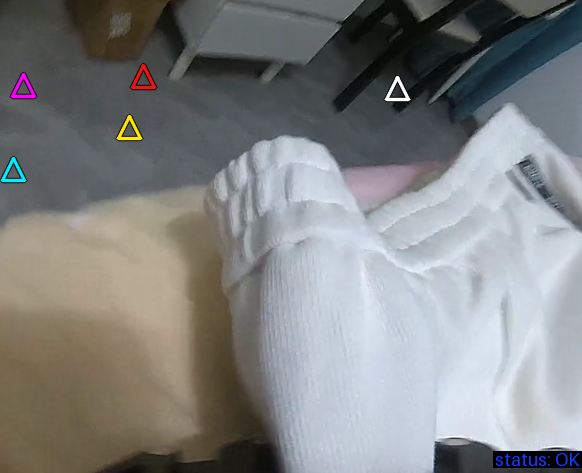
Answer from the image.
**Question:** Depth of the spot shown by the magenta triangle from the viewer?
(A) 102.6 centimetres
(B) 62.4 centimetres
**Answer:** (A)

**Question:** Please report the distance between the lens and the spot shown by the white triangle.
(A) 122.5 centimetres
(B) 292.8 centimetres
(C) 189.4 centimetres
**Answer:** (C)

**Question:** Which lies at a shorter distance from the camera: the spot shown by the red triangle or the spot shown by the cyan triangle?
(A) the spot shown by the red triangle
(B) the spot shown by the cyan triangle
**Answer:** (B)

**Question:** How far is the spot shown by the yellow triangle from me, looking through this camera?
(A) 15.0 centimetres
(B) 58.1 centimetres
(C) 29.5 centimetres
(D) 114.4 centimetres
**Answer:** (D)

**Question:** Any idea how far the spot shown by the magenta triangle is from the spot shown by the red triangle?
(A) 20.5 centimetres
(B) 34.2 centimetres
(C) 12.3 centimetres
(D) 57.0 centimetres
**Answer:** (B)

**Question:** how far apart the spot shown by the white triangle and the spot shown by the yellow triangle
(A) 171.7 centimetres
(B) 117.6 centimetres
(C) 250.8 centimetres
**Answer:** (B)

